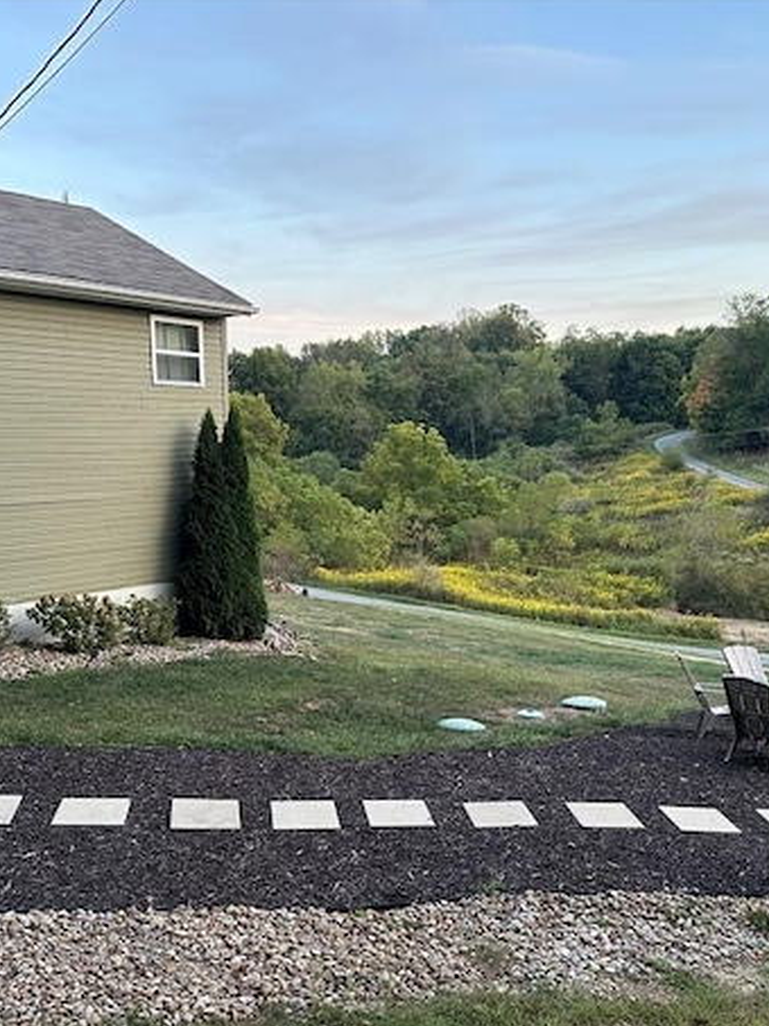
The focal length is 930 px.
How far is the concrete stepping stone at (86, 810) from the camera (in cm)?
461.5
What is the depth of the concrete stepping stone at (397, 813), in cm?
484.0
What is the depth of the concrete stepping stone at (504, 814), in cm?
489.5
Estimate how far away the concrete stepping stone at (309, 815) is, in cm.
472.9
